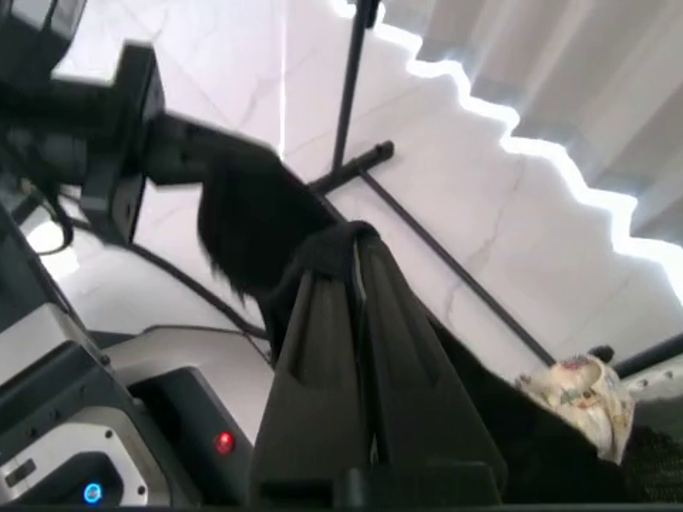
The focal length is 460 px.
<question>Range to the spot at pixel column 675, row 433?
A: 0.81 meters B: 1.58 meters</question>
<answer>A</answer>
<question>Which is at less depth: the spot at pixel column 208, row 61 or the spot at pixel column 107, row 253?
A: the spot at pixel column 208, row 61 B: the spot at pixel column 107, row 253</question>
<answer>B</answer>
<question>Depth to the spot at pixel column 372, row 168, please.
A: 1.26 meters B: 2.45 meters</question>
<answer>A</answer>
<question>What is the depth value of the spot at pixel column 555, row 198?
A: 1.26 meters B: 0.84 meters</question>
<answer>A</answer>
<question>How much is the distance from the spot at pixel column 555, row 198 to the spot at pixel column 450, row 37?
A: 0.83 meters B: 0.23 meters C: 0.36 meters D: 0.55 meters</question>
<answer>D</answer>
<question>Give me the range from the camera to the spot at pixel column 477, row 108.
A: 1.36 meters B: 0.33 meters C: 0.67 meters</question>
<answer>A</answer>
<question>Give the depth of the spot at pixel column 450, row 37 relative to the camera.
A: 2.64 meters B: 0.35 meters C: 0.68 meters D: 1.34 meters</question>
<answer>D</answer>
<question>I'm wondering how far the spot at pixel column 675, row 433 is from the spot at pixel column 477, row 108.
A: 0.93 meters B: 0.66 meters</question>
<answer>A</answer>
